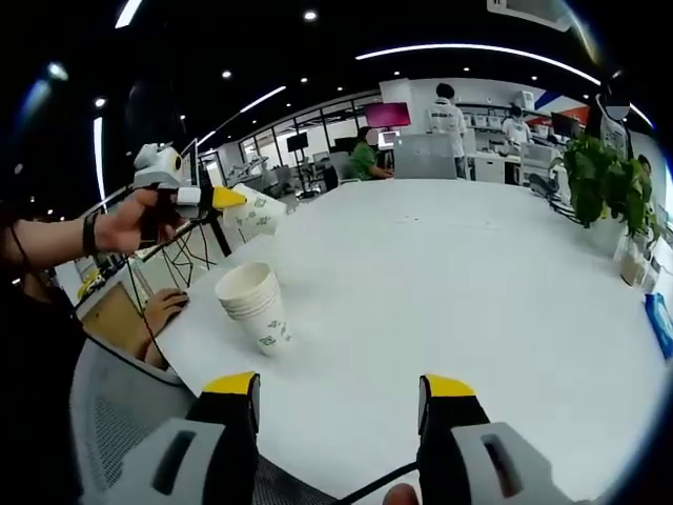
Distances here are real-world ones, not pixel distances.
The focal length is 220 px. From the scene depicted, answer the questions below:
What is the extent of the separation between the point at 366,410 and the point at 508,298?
26.4 cm

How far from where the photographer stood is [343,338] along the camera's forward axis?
0.28 metres

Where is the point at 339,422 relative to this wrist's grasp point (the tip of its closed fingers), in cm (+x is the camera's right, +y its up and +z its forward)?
(-1.0, -10.1, 5.8)

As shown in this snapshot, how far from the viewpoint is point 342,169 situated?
2.28m

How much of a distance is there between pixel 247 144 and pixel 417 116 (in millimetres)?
4481

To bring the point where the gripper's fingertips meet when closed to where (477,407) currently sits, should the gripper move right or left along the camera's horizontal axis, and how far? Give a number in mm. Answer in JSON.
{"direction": "right", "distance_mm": 45}

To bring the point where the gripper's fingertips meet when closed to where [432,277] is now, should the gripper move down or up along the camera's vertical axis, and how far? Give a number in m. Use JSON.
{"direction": "up", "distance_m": 0.040}

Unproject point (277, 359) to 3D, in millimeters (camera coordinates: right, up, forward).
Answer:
(-82, -123, 273)

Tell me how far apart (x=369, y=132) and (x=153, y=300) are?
2.48 m

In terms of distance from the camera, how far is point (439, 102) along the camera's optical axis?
5.356 feet

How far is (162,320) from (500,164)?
3119mm

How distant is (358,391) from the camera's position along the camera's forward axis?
213 millimetres

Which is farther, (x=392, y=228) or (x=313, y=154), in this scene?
(x=313, y=154)

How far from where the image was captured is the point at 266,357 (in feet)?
0.91

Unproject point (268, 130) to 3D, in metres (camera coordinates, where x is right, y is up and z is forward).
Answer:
(-1.856, 3.669, 4.878)

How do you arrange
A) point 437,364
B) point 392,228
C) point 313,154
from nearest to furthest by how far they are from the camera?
point 437,364
point 392,228
point 313,154

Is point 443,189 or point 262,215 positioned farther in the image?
point 443,189

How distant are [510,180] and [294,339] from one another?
312.3 cm

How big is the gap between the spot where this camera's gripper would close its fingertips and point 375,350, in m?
0.14

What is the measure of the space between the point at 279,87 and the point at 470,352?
4433 millimetres

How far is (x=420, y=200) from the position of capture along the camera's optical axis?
0.73 metres

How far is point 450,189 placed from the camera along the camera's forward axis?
806mm

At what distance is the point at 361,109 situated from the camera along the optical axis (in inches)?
165.61

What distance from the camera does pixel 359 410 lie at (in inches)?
7.61

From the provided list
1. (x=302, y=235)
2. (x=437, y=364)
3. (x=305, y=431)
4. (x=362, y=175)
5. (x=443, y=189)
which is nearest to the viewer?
(x=305, y=431)

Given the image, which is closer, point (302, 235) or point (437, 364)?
point (437, 364)

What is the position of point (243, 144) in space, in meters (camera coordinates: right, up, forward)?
(-2.675, 3.491, 5.128)
